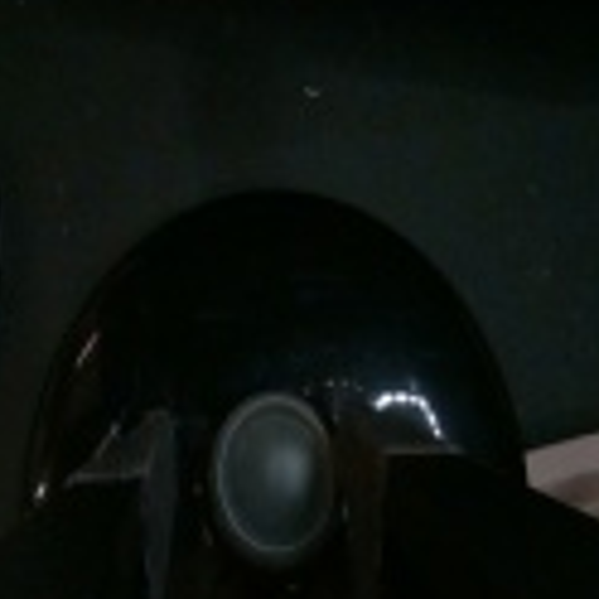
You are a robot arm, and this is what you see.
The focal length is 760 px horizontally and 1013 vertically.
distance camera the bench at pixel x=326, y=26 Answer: The depth is 21.3 centimeters.
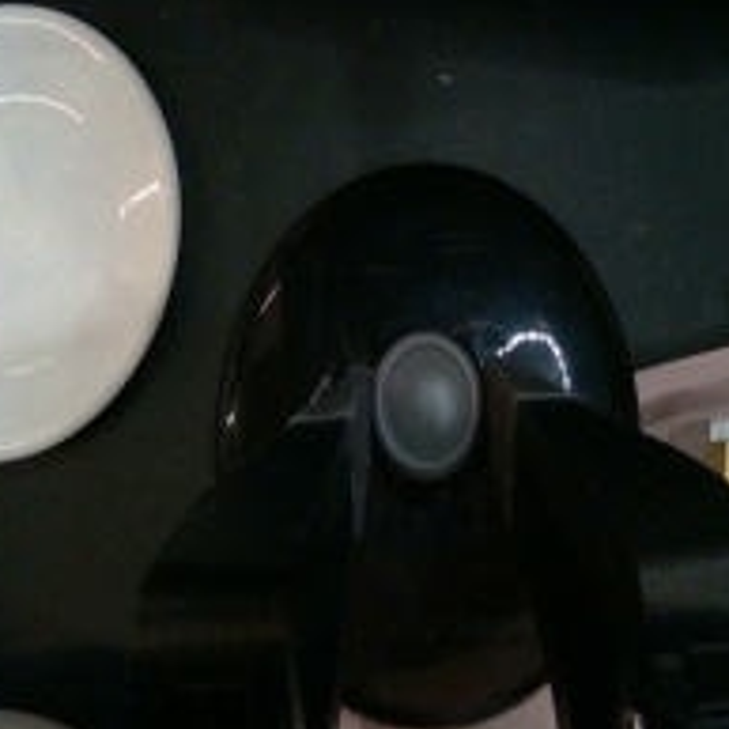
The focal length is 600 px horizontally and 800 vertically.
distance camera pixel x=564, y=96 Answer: The depth is 18.6 centimeters.
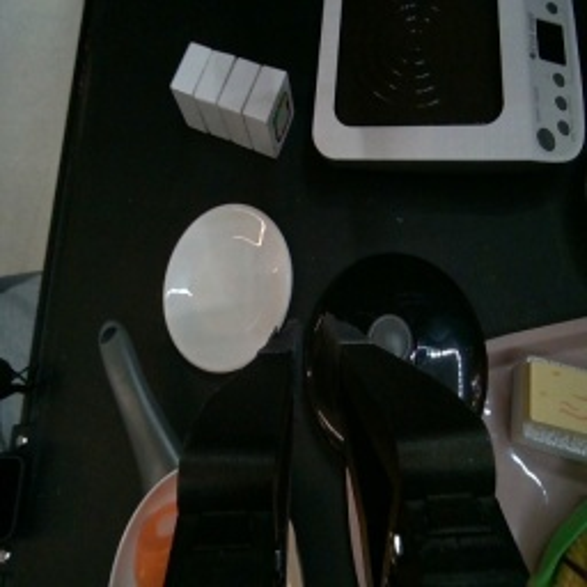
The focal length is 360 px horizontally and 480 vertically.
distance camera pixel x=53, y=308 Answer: The depth is 29.9 centimeters.
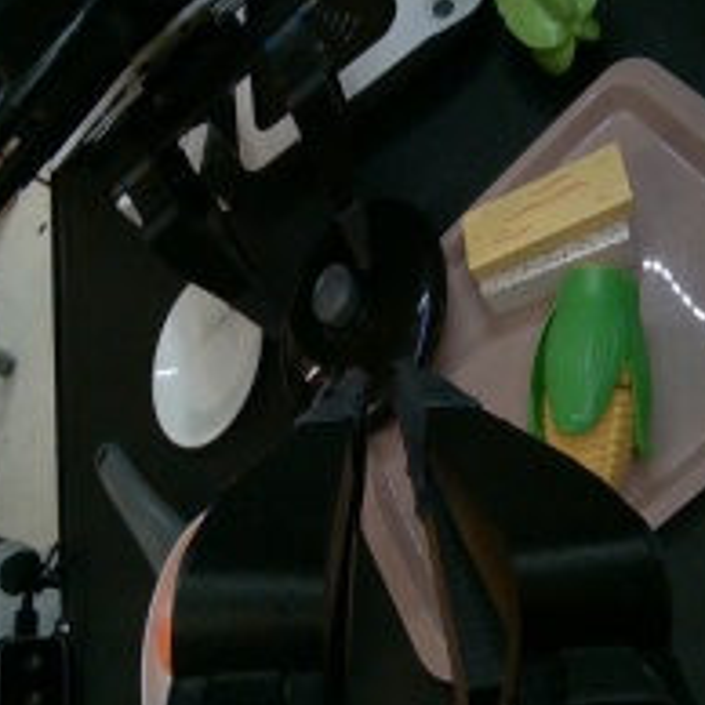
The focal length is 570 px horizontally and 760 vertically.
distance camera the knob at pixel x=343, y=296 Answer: The depth is 31.1 centimeters.
